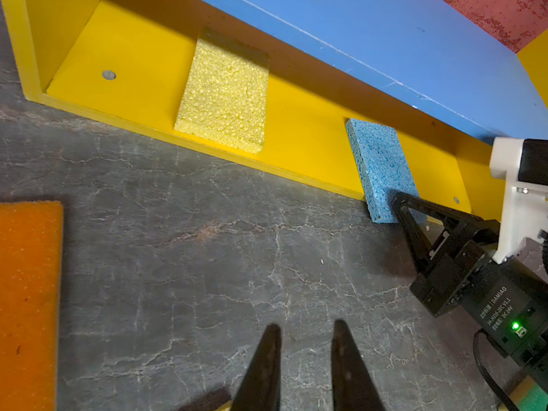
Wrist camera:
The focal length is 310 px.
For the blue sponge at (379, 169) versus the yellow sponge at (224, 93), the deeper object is the blue sponge.
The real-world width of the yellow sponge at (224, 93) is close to 0.074 m.
